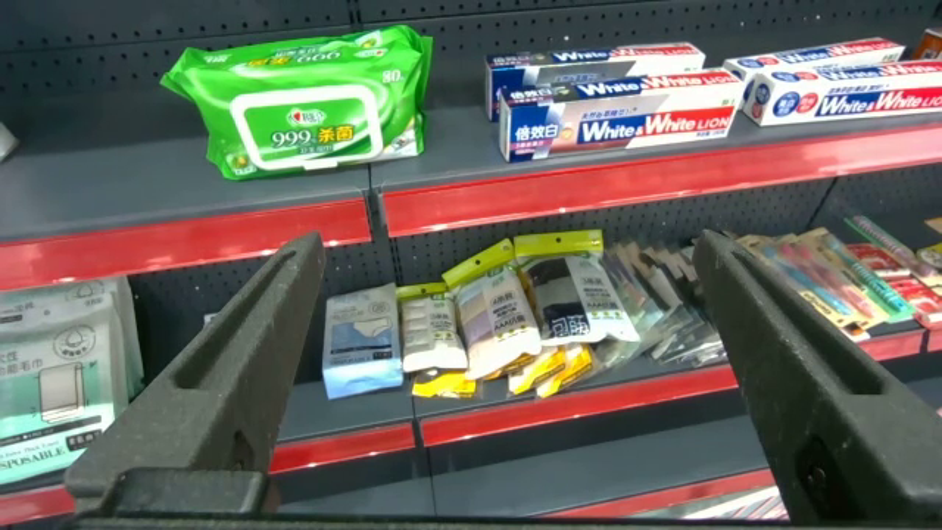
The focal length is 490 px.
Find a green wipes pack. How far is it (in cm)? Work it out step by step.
Pixel: (309, 102)
Endpoints: (201, 115), (424, 91)
Size in the image = sqrt((424 - 201)^2 + (115 - 91)^2) = 224 px
Real size: about 18.0 cm
Depth = focal length * real size / size in the image = 490 * 18.0 / 224 = 39.4 cm
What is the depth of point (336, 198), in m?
0.417
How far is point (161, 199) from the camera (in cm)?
42.0
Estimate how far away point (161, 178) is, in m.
0.444
